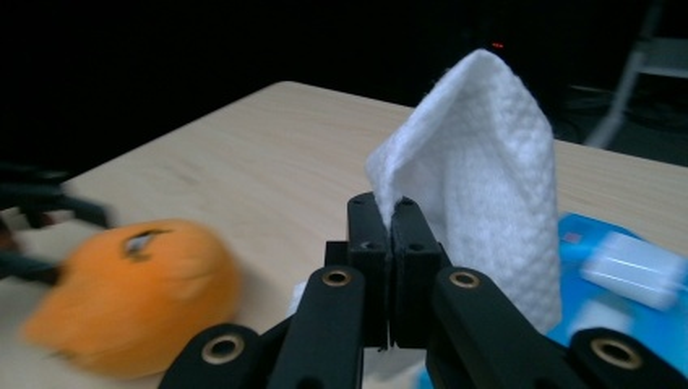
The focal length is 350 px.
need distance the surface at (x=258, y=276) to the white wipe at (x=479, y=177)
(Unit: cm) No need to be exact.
28cm
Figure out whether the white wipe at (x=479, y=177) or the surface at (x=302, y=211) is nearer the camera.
The white wipe at (x=479, y=177)
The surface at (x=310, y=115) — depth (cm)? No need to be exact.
61cm
